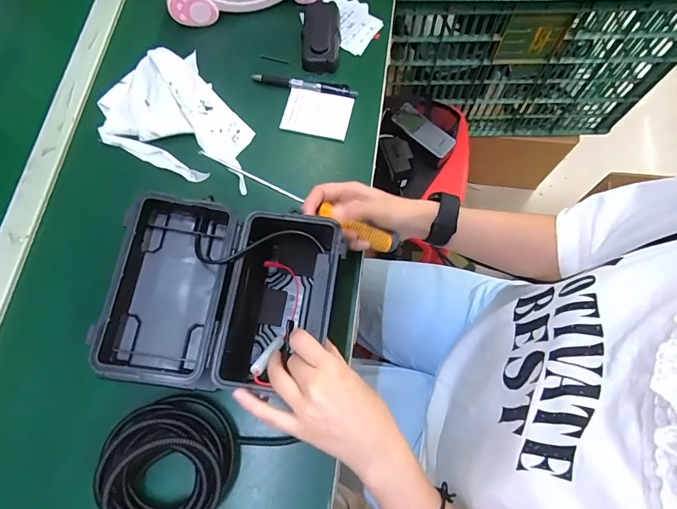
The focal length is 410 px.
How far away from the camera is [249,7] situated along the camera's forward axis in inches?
22.96

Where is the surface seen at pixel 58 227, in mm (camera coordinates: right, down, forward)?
(-345, -33, 506)

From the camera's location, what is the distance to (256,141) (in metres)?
0.543

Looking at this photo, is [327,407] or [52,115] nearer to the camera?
[327,407]

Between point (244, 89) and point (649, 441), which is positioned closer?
point (649, 441)

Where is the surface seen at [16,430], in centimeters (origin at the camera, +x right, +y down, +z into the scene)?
(-34.8, 19.0, 44.4)

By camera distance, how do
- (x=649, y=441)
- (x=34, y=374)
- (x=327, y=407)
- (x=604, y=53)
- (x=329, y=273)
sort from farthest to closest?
(x=604, y=53)
(x=34, y=374)
(x=329, y=273)
(x=327, y=407)
(x=649, y=441)

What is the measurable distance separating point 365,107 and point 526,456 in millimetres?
432

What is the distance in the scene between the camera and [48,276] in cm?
49.4

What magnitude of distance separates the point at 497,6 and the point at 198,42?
479 millimetres

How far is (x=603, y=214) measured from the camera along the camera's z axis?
41.3 cm

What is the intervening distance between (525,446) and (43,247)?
1.793ft

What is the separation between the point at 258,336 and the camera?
1.498ft

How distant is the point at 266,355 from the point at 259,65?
396mm

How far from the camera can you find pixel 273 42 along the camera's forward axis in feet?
1.907

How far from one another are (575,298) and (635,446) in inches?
4.87

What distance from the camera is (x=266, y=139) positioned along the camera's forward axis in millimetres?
542

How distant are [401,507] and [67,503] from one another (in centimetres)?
34.7

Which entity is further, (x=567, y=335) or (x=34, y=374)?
(x=34, y=374)

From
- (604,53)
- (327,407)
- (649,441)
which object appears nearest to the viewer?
(649,441)

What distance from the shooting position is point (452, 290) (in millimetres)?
652

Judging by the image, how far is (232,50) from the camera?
57.0 centimetres

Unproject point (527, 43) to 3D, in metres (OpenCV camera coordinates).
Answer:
(0.347, -0.386, 0.754)
